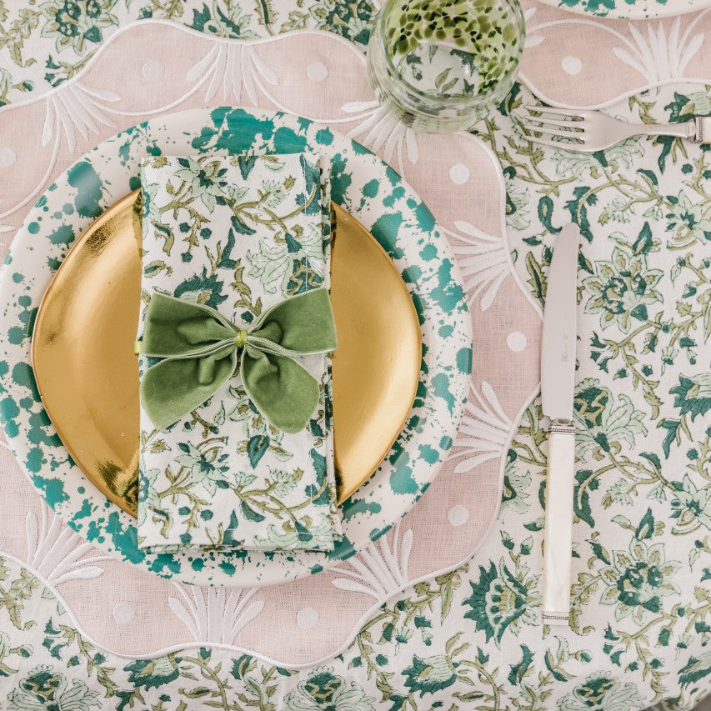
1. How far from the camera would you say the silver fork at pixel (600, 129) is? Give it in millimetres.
600 mm
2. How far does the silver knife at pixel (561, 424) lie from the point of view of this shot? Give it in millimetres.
586 mm
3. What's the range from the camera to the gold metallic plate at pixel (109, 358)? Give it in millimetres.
557 mm
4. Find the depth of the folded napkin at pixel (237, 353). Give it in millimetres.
523 mm
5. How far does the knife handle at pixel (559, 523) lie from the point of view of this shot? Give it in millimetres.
584 mm
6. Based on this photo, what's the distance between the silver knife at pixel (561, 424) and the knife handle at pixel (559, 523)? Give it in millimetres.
60 mm
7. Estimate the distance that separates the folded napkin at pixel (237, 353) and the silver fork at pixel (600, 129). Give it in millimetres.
270 mm
